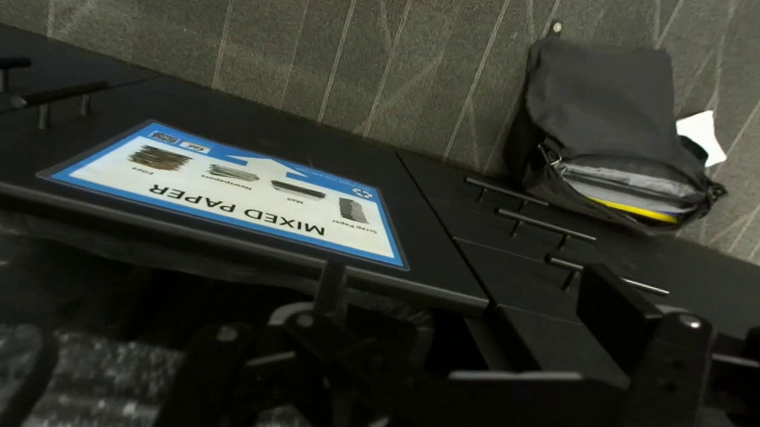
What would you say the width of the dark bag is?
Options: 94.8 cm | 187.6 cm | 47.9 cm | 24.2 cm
47.9 cm

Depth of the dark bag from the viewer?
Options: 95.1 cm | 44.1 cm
95.1 cm

